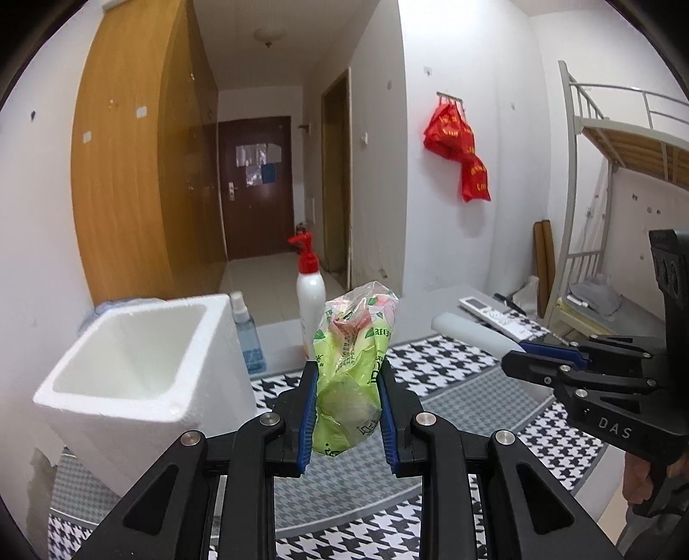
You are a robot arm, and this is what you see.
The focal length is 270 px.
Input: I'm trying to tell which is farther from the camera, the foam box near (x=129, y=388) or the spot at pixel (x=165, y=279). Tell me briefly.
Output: The spot at pixel (x=165, y=279) is deeper.
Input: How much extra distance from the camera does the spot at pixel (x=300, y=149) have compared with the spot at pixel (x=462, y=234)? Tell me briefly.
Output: Looks like 1.75 meters.
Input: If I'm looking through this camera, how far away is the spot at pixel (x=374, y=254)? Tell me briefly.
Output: It's roughly 1.82 meters from the lens.
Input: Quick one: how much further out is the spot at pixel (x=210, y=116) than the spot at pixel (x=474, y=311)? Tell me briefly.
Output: By about 1.69 meters.
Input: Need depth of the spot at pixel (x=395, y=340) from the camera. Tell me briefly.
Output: That's 0.46 meters.
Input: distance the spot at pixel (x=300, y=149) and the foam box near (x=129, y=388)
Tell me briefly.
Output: My estimate is 3.80 meters.
